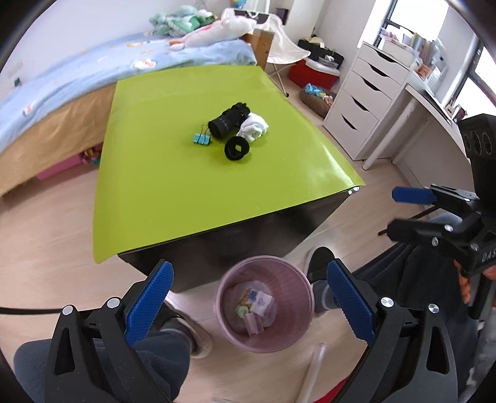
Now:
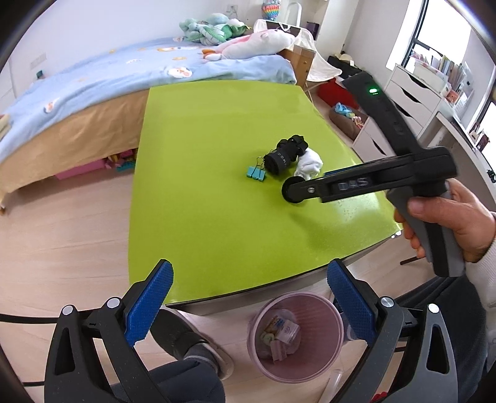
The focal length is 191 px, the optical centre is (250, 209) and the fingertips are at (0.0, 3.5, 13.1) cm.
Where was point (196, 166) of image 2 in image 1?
[150, 140]
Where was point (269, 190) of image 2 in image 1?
[215, 152]
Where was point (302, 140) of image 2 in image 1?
[244, 106]
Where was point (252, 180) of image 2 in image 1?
[199, 145]
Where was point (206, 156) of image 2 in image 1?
[160, 131]
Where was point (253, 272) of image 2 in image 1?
[198, 219]
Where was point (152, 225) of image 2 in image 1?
[111, 192]
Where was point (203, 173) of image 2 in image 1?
[156, 144]
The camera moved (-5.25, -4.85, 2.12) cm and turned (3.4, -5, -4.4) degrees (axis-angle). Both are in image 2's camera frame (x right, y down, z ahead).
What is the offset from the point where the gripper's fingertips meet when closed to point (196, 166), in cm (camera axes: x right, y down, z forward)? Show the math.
Same point in image 1: (150, 140)
Lens distortion: too large to triangulate
Depth by eye ≈ 28.0 cm
Right of the camera ≈ -8.3 cm
Down from the camera ≈ -6.7 cm
Offset = (right, down, depth) − fingertips = (-8.3, -6.7, 28.0) − (0.0, 3.5, 13.1) = (-8.3, -10.2, 14.9) cm
Is that point where the fingertips would close? no
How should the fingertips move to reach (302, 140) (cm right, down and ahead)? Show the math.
Same point in image 1: (244, 106)
Lens distortion: too large to triangulate
Depth by eye ≈ 28.1 cm
Right of the camera ≈ 8.2 cm
Down from the camera ≈ -11.0 cm
Offset = (right, down, depth) − fingertips = (8.2, -11.0, 28.1) − (0.0, 3.5, 13.1) = (8.2, -14.5, 15.0) cm
Is that point where the fingertips would close? no
